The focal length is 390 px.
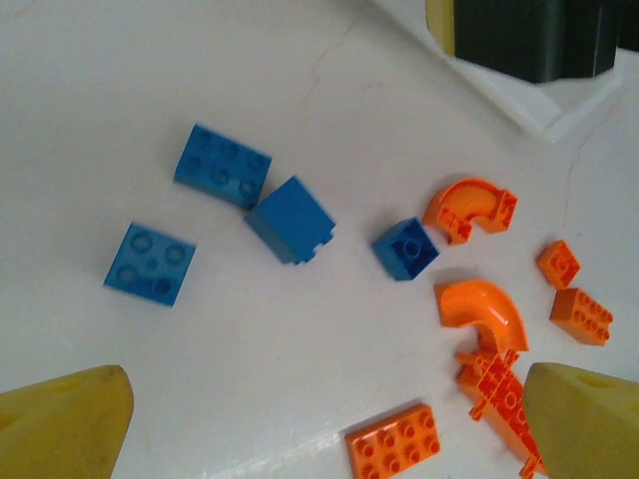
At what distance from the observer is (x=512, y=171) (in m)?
0.346

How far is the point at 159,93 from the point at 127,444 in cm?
19.4

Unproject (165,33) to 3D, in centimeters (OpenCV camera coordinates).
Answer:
(-9.5, -12.6, 23.8)

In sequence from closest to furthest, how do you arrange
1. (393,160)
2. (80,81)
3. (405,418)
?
1. (80,81)
2. (405,418)
3. (393,160)

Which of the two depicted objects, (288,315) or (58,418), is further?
(288,315)

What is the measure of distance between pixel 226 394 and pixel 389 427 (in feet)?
0.351

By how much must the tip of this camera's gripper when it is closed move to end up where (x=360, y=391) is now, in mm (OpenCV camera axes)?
(25, 65, 163)

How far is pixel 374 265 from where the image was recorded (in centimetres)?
27.4

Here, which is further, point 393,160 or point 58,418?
point 393,160

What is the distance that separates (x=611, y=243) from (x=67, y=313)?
464 mm

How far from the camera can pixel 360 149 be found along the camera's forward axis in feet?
0.931

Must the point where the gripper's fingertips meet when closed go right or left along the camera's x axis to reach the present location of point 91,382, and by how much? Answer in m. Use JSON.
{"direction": "left", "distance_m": 0.049}

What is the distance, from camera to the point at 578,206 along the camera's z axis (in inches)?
14.86

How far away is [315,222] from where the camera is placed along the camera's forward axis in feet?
0.741

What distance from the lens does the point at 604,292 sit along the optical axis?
0.374m

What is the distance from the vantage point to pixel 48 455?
0.068 m

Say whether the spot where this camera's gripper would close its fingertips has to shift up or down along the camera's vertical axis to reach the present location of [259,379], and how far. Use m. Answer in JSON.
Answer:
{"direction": "down", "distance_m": 0.048}

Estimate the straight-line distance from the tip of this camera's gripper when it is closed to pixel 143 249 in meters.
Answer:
0.124

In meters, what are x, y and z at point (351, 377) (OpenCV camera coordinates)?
(0.021, 0.090, 0.255)

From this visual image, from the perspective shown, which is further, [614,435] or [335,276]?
[335,276]

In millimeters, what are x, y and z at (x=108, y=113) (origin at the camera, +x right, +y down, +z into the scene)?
(-119, -70, 218)

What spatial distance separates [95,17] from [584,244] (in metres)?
0.431

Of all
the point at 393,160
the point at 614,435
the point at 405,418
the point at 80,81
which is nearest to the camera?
the point at 614,435

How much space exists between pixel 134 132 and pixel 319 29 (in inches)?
6.05

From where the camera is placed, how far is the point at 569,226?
1.206 ft

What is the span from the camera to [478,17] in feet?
0.431

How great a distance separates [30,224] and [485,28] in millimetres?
221
